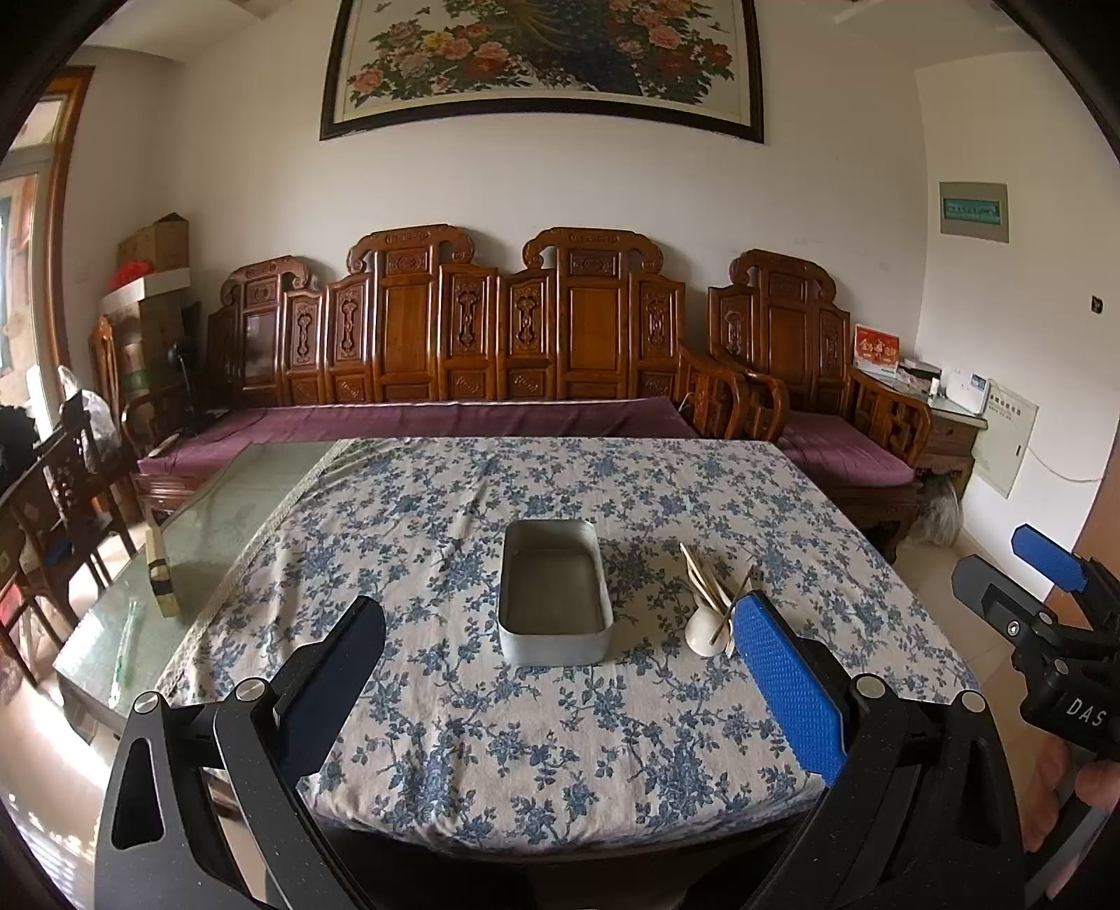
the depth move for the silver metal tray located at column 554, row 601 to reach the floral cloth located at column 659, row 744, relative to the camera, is closer
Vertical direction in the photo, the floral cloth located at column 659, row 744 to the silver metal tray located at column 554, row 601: up.
